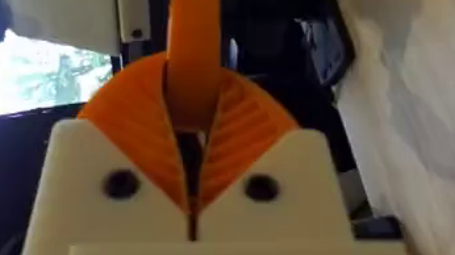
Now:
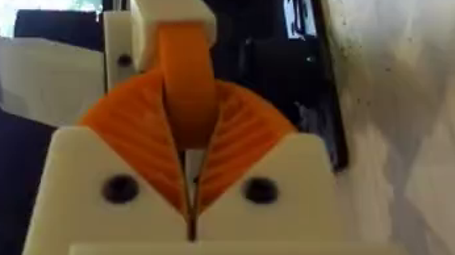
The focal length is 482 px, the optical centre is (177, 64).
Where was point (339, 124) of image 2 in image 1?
[341, 22]
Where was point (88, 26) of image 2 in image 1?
out of view
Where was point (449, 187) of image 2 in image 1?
[445, 19]
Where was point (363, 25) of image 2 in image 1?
out of view
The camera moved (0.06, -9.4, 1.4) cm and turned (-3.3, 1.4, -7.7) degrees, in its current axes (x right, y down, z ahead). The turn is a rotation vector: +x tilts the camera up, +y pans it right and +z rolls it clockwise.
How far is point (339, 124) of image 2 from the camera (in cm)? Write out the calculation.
Same point in image 1: (341, 22)
Lens distortion: small
Corrected for the turn = (341, 22) rotated by (3.3, -1.4, 7.7) degrees = (335, 16)
Shift in y = 16 - 124 = -108 px
Pixels from centre = 16 - 64 = -48 px
Depth = (focal length * move down - pixels from centre * move ahead) / shift = (482 * (-9.4) - (-48) * 1.4) / (-108) = (-4530.8 - (-67.2)) / (-108) = -4463.6 / (-108) = 41.3 cm
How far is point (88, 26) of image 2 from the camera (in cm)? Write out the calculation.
Same point in image 1: out of view, so can't triangulate
Estimated depth ~ 37.0 cm
